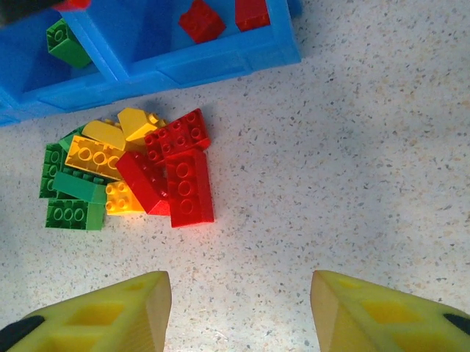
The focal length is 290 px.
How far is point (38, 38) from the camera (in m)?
0.326
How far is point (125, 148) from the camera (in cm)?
27.0
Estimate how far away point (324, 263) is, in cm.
21.3
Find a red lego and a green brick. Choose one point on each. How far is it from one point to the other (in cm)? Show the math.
Red lego: at (189, 194), depth ≈ 24.3 cm
Green brick: at (74, 214), depth ≈ 29.6 cm
Gap in the image plane ≈ 13.0 cm
Depth gap = 29.6 - 24.3 = 5.3 cm
Straight-line distance = √(gap in the image plane² + depth gap²) = √(13.0² + 5.3²) = 14.0 cm
